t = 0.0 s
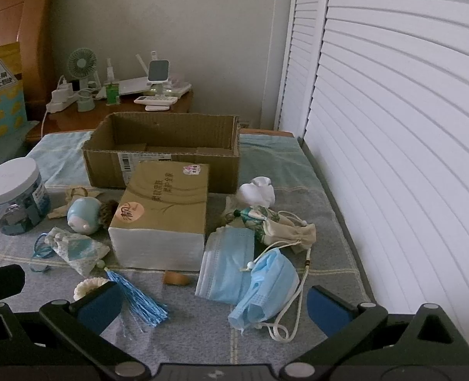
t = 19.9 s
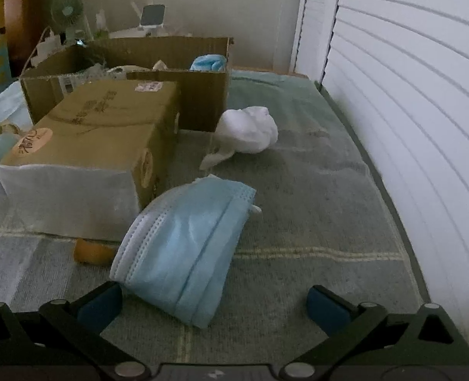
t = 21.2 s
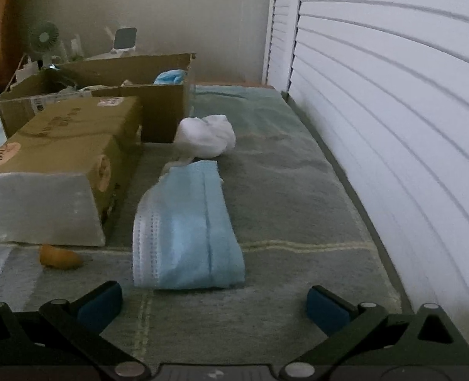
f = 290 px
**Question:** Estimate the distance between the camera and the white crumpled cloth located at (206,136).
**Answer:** Estimated at 22.0 centimetres.

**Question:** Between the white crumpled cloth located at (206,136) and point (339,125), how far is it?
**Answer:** It's about 15.7 centimetres.

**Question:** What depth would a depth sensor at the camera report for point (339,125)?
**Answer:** 29.4 centimetres.

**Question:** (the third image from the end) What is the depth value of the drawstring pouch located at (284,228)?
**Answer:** 29.8 centimetres or so.

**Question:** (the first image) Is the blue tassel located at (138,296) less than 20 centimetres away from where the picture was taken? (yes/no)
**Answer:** no

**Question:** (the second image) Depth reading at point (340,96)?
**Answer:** 38.5 centimetres from the camera.

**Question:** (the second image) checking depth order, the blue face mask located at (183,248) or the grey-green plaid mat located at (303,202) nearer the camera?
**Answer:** The blue face mask is the nearer one.

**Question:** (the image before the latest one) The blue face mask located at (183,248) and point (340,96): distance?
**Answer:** 34.9 centimetres

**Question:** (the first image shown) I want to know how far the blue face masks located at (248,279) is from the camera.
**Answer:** Close to 26.9 centimetres.

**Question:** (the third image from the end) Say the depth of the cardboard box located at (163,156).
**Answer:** It's roughly 37.3 centimetres from the lens.

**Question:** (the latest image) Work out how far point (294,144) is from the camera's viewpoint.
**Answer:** Approximately 28.8 centimetres.

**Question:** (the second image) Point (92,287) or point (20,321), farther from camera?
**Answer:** Point (92,287), it's more distant.

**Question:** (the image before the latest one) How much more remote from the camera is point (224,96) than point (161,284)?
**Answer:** I'd say 12.4 centimetres.

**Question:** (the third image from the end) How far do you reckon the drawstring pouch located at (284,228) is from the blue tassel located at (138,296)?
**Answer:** My estimate is 16.4 centimetres.

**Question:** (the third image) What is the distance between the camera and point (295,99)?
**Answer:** Maybe 45.8 centimetres.

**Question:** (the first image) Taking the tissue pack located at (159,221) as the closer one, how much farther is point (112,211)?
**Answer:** Around 5.8 centimetres, I think.

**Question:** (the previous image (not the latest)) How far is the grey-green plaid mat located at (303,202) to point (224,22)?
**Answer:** Just about 85.8 centimetres.

